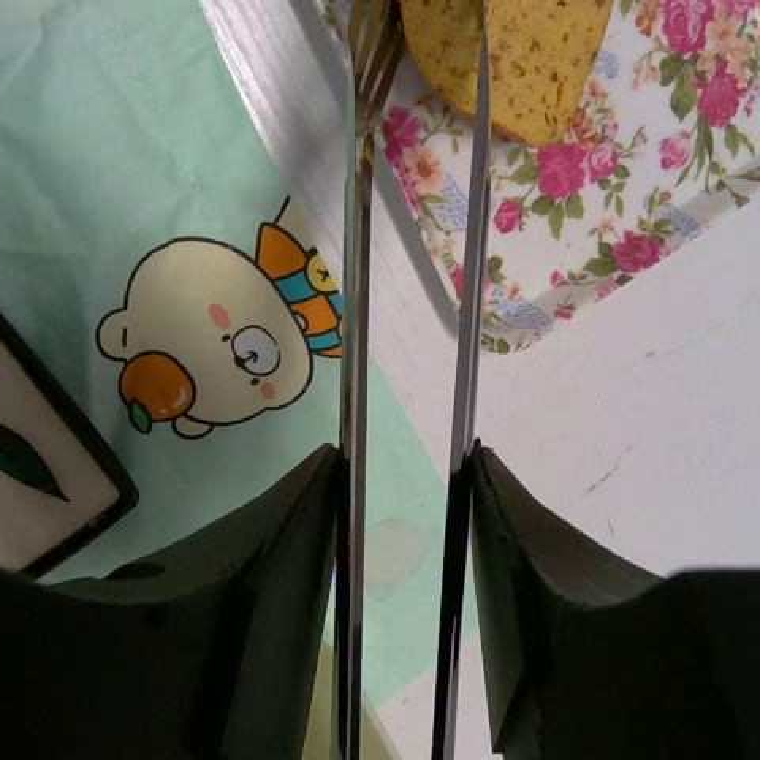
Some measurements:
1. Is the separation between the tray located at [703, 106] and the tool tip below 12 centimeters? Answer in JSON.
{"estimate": false}
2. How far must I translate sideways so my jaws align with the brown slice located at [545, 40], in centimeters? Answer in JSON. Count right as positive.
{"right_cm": 4.4}
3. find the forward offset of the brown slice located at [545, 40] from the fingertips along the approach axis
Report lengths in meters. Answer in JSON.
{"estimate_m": 0.144}
